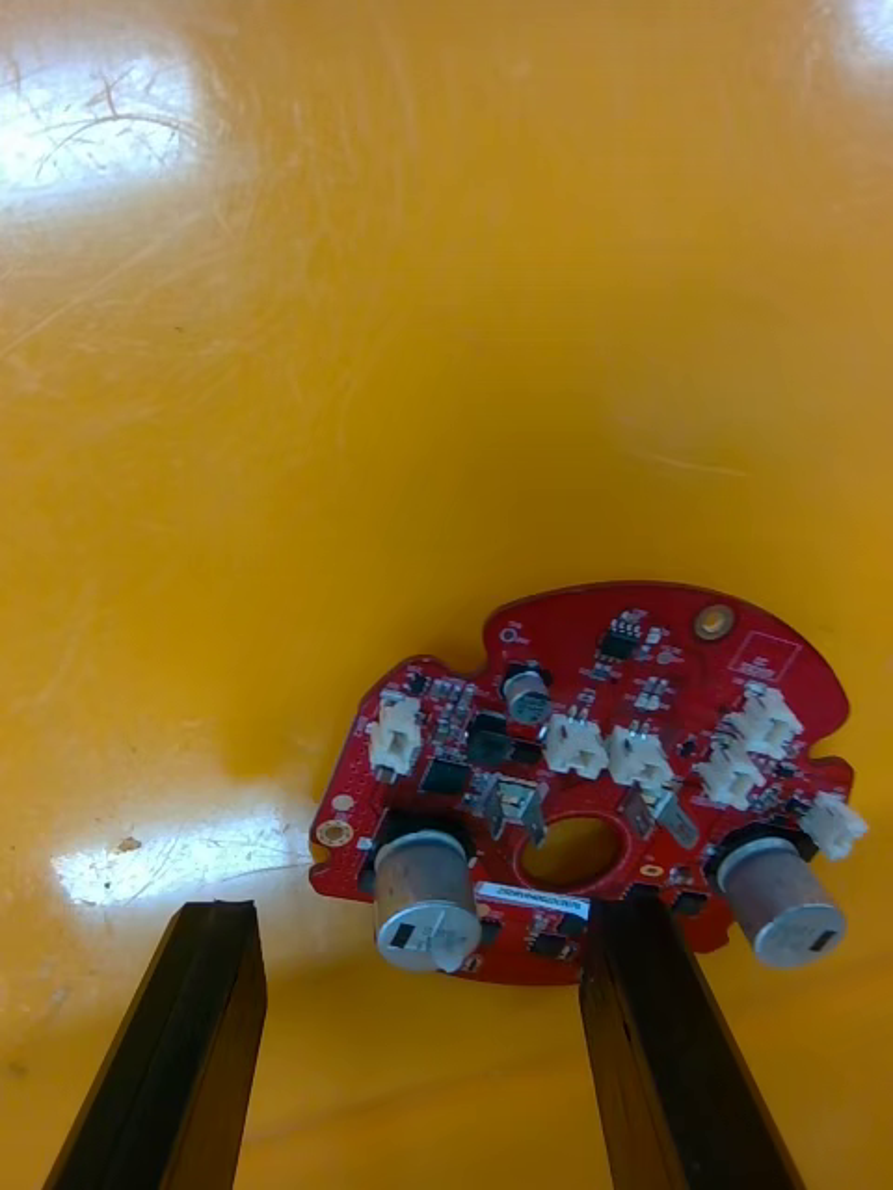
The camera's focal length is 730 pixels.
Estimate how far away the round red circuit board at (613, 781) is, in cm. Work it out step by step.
Real size ≈ 9.1 cm
Endpoints: (321, 802), (850, 765)
Size in pixels = sqrt((850 - 321)^2 + (802 - 765)^2) = 530 px
Distance from the camera = focal length * real size / size in pixels = 730 * 9.1 / 530 = 12.5 cm
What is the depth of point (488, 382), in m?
0.108
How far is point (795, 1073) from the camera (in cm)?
15.4
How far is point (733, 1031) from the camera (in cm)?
15.8
